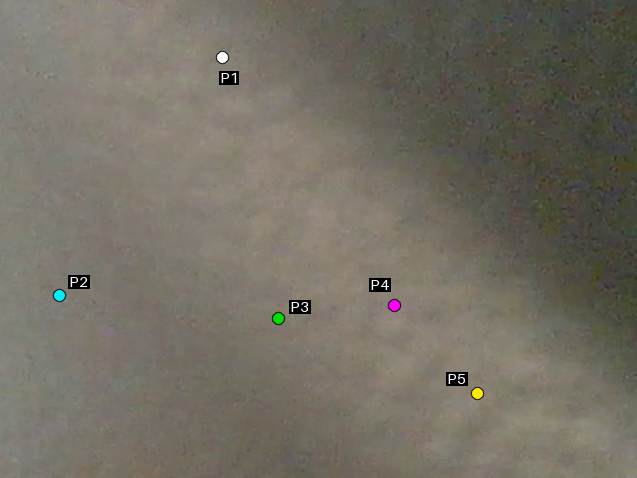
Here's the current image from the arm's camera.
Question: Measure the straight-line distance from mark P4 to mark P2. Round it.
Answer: About 2cm.

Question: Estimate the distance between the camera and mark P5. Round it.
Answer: About 4cm.

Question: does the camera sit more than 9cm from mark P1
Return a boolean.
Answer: False

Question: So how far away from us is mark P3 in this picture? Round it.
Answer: About 5cm.

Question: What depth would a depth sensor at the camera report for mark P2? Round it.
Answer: About 5cm.

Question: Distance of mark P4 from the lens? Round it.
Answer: About 5cm.

